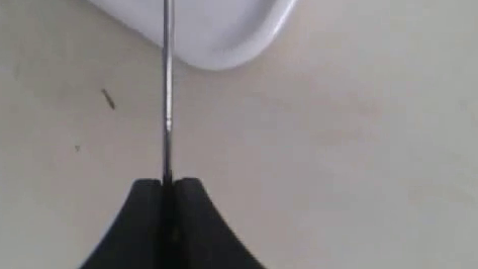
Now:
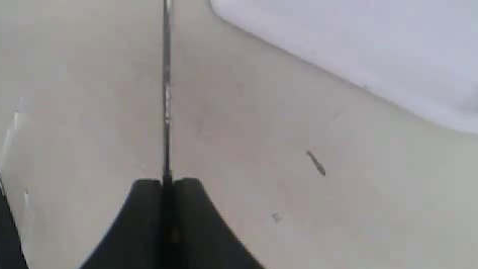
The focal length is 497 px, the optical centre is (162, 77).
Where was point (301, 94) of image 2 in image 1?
[99, 39]
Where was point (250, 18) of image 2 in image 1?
out of view
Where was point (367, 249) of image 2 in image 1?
[139, 167]
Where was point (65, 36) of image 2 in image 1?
out of view
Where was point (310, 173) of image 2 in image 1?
[103, 108]
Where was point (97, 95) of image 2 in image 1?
out of view
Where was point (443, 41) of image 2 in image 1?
out of view
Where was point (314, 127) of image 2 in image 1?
[107, 68]
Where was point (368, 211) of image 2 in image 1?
[141, 137]
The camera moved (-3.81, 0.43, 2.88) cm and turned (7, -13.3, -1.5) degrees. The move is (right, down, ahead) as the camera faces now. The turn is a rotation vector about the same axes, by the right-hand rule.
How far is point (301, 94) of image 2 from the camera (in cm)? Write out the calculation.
Match in image 1: (99, 39)
Lens distortion: small
Without the rotation = (99, 39) rotated by (-7, 13.3, 1.5) degrees = (215, 100)
Disparity in x = 215 - 301 = -86 px
Pixels from centre = 215 - 162 = 53 px
Depth = (focal length · move right - pixels from centre · move ahead) / disparity = (497 · (-3.81) - 53 · 2.88) / (-86) = (-1893.57 - 152.64) / (-86) = -2046.21 / (-86) = 23.8 cm
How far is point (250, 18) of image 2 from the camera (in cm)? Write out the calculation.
Match in image 1: out of view, so can't triangulate
Depth by eye ≈ 27.3 cm
